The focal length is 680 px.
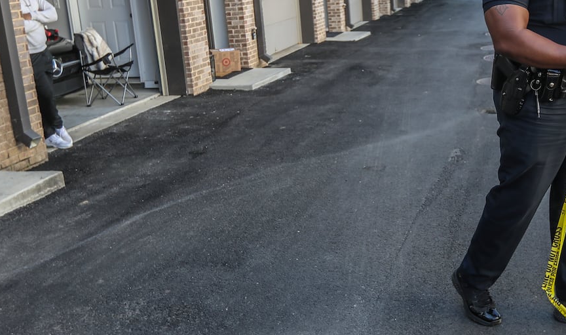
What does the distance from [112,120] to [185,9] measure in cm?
190

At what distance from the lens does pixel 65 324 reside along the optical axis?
12.0 ft

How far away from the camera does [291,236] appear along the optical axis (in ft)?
14.7

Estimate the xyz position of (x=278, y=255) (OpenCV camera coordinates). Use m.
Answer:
(-0.02, 0.53, 4.21)

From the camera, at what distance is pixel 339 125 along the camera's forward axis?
728cm

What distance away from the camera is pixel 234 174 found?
231 inches

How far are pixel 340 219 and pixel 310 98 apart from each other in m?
4.35

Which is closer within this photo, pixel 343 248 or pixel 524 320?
pixel 524 320

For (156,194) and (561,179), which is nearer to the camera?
(561,179)

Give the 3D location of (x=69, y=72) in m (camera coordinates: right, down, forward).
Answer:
(-2.60, -1.18, 8.70)

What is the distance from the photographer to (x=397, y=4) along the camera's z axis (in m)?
23.2

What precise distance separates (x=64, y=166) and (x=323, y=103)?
10.7 feet

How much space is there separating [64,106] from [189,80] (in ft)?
5.22

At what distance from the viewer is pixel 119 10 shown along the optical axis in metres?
9.68

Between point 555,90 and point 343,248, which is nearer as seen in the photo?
point 555,90

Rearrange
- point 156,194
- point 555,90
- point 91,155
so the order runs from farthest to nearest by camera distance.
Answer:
point 91,155, point 156,194, point 555,90

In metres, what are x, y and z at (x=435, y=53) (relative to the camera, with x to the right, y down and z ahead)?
(2.79, -2.08, 12.13)

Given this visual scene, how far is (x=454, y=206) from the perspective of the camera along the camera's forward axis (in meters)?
4.72

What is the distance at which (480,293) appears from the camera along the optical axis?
126 inches

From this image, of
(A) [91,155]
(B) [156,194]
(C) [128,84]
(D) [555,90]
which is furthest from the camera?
(C) [128,84]

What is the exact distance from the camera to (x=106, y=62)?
887 cm

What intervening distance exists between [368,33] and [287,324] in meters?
13.0

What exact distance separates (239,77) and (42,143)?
408 centimetres
